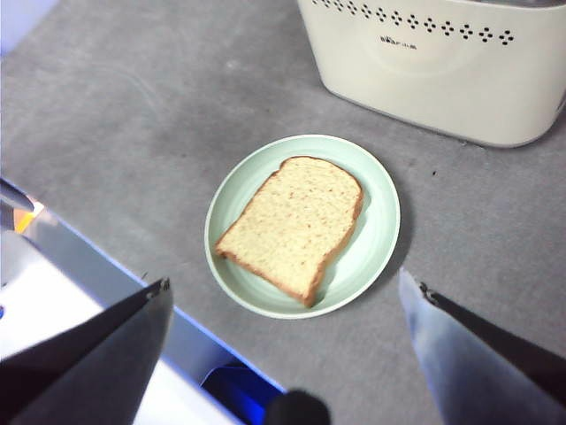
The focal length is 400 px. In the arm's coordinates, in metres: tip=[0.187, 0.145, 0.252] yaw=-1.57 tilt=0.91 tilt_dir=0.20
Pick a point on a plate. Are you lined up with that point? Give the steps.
Plate: at (376, 230)
Going straight down, the gripper lands at: (356, 379)
Offset right in the image ≈ 0.029 m
Offset up in the image ≈ 0.132 m
Image right, in the arm's axes = (cos(yaw), sin(yaw)) = (cos(-1.57), sin(-1.57)) = (0.001, -1.000)
Image up, in the arm's axes = (-sin(yaw), cos(yaw)) = (1.000, 0.001)
Move = offset right × image right + offset up × image up = 0.029 × (0.001, -1.000) + 0.132 × (1.000, 0.001) = (0.132, -0.029) m
Target = tip + move = (0.187, 0.145) + (0.132, -0.029) = (0.319, 0.116) m
Distance to move = √(0.132² + (-0.029)²) = 0.135 m
Lined up (within 0.02 m)? 0.135 ≥ 0.02, so no
